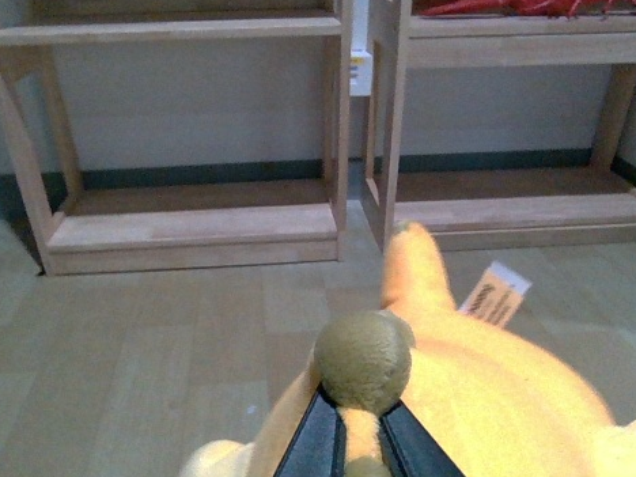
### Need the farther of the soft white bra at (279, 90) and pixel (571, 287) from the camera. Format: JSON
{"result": null}

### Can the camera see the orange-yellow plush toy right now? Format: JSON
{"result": true}

